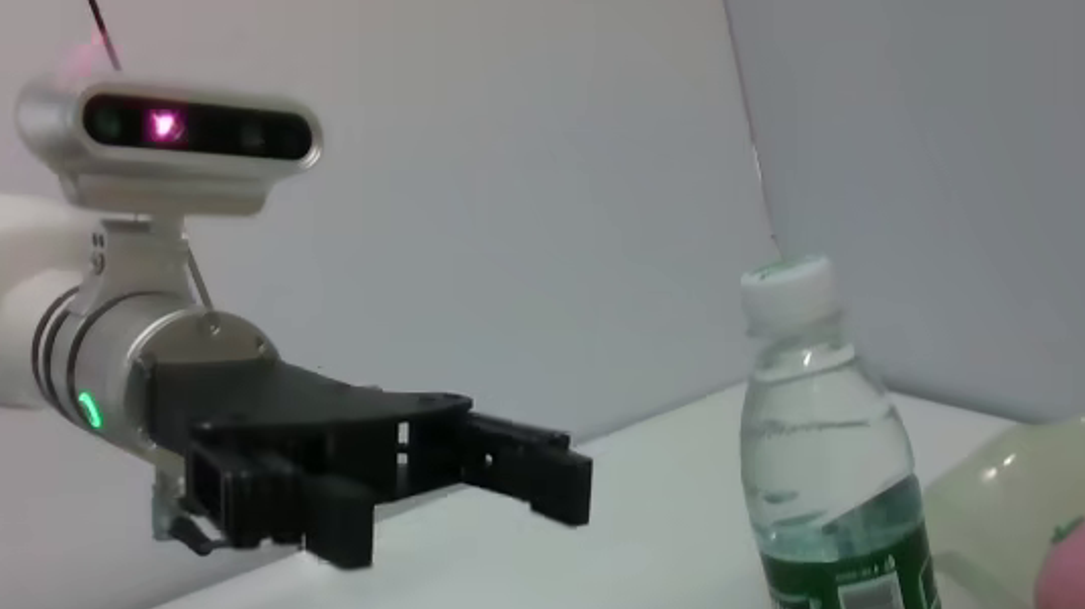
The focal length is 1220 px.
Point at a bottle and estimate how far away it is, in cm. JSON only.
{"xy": [839, 547], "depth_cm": 40.5}
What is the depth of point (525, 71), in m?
0.83
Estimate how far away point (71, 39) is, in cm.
72.6
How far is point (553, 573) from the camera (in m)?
0.69
